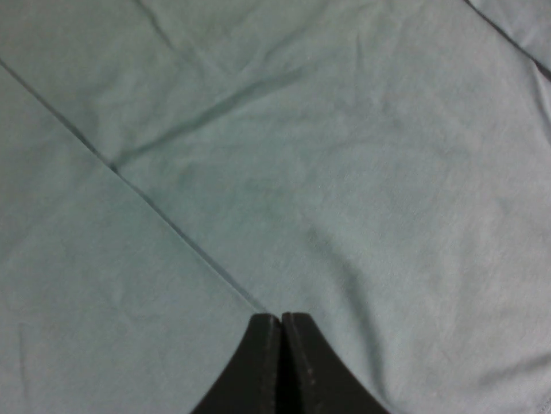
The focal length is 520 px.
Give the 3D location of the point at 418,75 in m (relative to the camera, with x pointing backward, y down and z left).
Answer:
(-0.282, -0.070, -0.076)

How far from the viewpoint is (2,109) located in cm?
24.9

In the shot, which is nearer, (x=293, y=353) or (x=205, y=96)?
(x=293, y=353)

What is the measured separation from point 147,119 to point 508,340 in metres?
0.220

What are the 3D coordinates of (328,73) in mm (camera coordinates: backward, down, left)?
(-275, -70, -27)

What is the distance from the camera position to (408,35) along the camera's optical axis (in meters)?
0.283

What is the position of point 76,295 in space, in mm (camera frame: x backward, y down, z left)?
(-249, 42, 96)

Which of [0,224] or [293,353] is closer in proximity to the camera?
[293,353]

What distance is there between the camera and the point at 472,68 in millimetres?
287

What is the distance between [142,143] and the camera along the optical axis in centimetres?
25.8

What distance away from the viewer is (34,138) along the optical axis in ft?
0.823

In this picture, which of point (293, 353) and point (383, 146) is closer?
point (293, 353)

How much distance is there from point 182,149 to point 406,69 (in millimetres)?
126

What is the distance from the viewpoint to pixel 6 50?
0.251 meters

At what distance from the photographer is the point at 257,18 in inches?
10.69

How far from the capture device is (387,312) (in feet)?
0.884

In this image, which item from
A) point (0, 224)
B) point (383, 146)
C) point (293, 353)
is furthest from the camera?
point (383, 146)

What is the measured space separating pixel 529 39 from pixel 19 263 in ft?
0.953

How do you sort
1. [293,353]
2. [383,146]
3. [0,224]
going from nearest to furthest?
[293,353]
[0,224]
[383,146]

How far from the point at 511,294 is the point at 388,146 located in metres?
0.103

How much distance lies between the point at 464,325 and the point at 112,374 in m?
0.181

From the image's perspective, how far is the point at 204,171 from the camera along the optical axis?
262mm

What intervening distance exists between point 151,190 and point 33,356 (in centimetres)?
9.6
